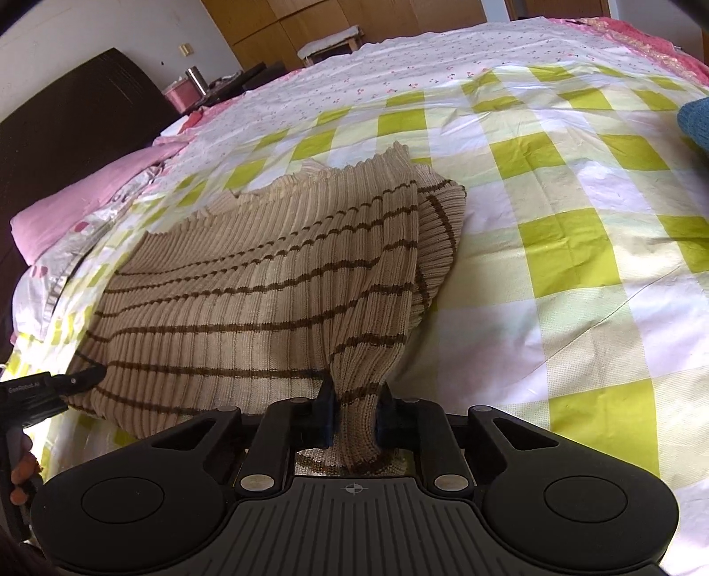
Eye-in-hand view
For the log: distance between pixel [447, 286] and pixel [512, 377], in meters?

approx. 0.07 meters

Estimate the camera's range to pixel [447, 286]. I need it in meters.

approx. 0.19 meters

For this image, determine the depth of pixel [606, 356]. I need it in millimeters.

approx. 125 millimeters

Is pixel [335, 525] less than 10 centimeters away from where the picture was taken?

yes

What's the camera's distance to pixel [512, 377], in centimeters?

approx. 15 centimeters

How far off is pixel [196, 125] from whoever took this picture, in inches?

approx. 43 inches

